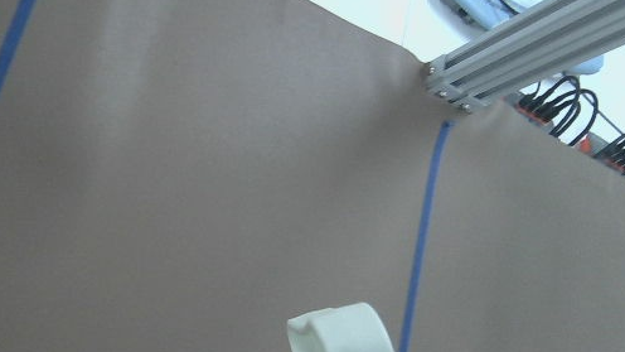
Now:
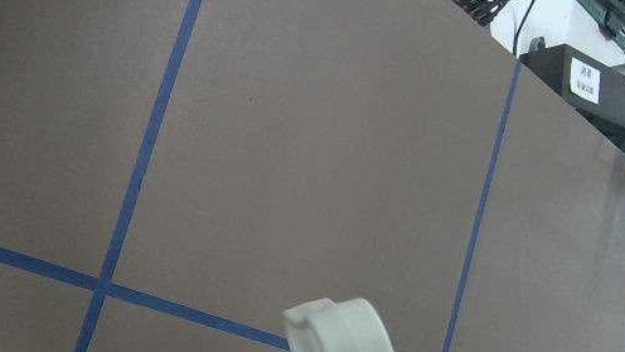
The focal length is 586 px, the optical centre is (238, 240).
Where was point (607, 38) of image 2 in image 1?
out of view
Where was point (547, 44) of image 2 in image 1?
out of view
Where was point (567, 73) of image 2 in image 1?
out of view
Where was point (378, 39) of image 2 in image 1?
[561, 221]
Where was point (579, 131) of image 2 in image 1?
out of view
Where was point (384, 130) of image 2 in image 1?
[578, 298]
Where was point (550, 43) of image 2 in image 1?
out of view
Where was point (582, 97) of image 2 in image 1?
out of view
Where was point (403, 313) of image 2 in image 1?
out of view
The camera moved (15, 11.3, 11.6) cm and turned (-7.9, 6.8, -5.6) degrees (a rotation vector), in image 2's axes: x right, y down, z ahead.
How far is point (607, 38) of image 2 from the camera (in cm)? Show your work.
Same point in image 1: out of view, so can't triangulate
Estimated depth ~ 100.1 cm
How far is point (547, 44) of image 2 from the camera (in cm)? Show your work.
Same point in image 1: out of view, so can't triangulate
Estimated depth ~ 90.2 cm
